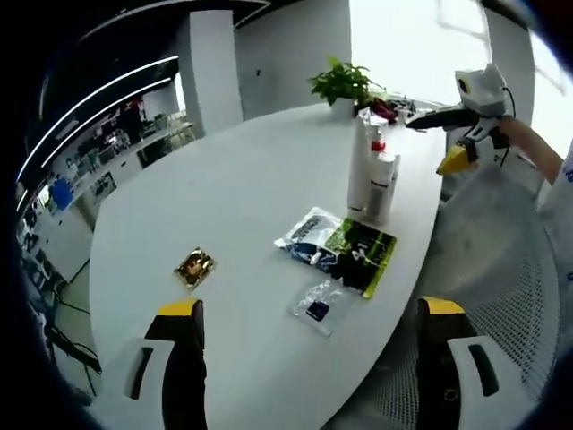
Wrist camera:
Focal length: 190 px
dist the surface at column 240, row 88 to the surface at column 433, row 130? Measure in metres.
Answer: 3.23 m
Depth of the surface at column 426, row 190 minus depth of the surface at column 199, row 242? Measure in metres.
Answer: 0.08 m
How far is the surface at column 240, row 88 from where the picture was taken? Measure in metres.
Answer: 2.66 m
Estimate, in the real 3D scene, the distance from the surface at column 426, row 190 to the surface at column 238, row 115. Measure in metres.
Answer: 3.01 m
